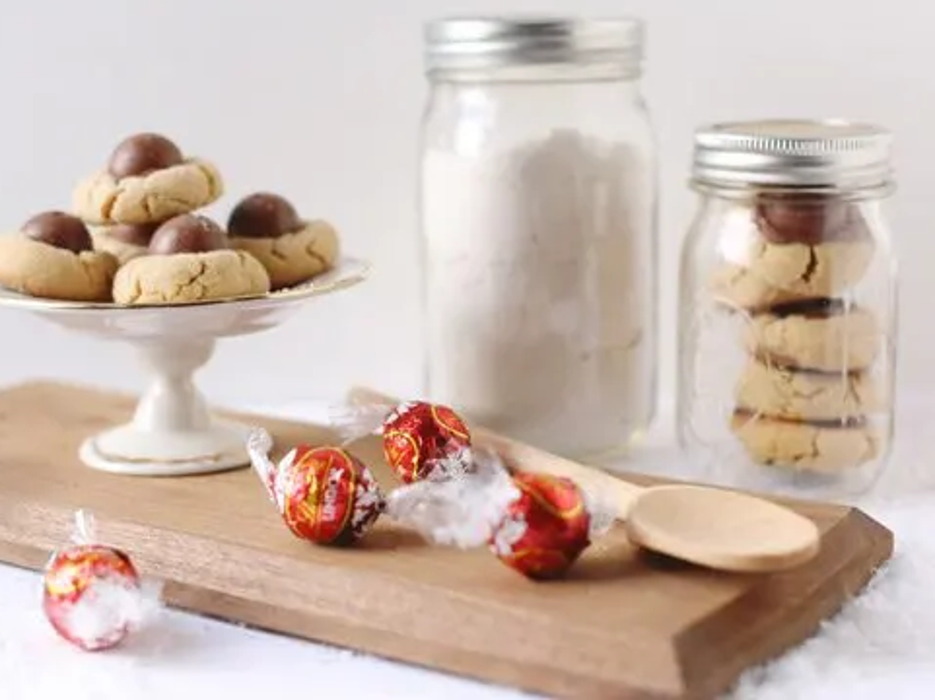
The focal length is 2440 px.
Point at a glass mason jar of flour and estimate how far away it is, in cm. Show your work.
Position in the image: (541, 228)
Edge pixels: (525, 18), (556, 450)
Size in pixels = √((556 - 525)² + (450 - 18)²) = 433 px
Real size ≈ 17.2 cm
Depth = focal length · real size / size in pixels = 2440 · 17.2 / 433 = 96.9 cm
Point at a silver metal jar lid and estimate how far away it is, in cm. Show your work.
Position in the image: (531, 41)
Edge pixels: (426, 43), (642, 41)
Size in pixels = √((642 - 426)² + (43 - 41)²) = 216 px
Real size ≈ 8.4 cm
Depth = focal length · real size / size in pixels = 2440 · 8.4 / 216 = 94.9 cm
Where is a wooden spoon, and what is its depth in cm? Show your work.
Position in the image: (667, 508)
Edge pixels: (348, 395), (807, 559)
Size in pixels = √((807 - 348)² + (559 - 395)²) = 487 px
Real size ≈ 16.0 cm
Depth = focal length · real size / size in pixels = 2440 · 16.0 / 487 = 80.2 cm
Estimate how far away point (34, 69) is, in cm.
112.3
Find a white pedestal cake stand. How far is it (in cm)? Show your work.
Position in the image: (172, 368)
Edge pixels: (82, 446), (366, 275)
Size in pixels = √((366 - 82)² + (446 - 275)²) = 332 px
Real size ≈ 12.4 cm
Depth = focal length · real size / size in pixels = 2440 · 12.4 / 332 = 91.1 cm
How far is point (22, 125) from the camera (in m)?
1.130
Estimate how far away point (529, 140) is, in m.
0.957
